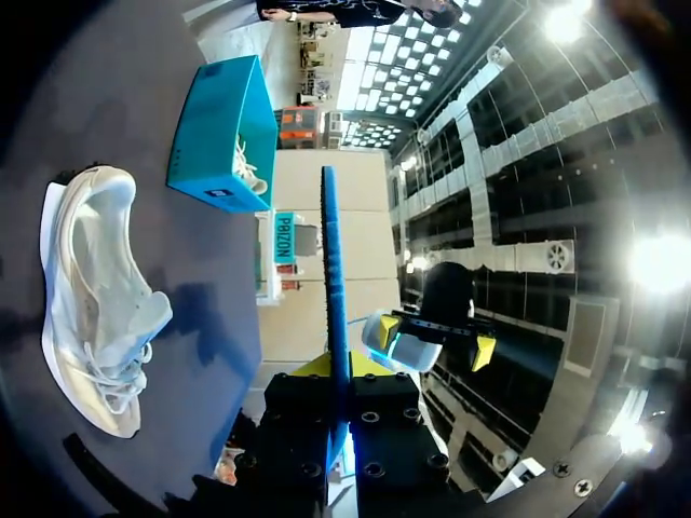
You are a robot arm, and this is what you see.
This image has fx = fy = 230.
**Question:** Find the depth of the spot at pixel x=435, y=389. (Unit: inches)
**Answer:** It's about 226.7in away.

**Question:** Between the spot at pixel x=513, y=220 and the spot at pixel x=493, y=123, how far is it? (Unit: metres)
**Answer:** Around 2.511m.

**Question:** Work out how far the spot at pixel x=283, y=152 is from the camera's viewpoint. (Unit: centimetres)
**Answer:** I'd say 252.7cm.

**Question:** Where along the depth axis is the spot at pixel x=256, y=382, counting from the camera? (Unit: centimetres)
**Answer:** It's about 199.6cm away.

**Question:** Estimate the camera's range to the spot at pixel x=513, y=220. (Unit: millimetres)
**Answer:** Somewhere near 3966mm.

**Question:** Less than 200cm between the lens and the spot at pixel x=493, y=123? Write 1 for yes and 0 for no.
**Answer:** 0

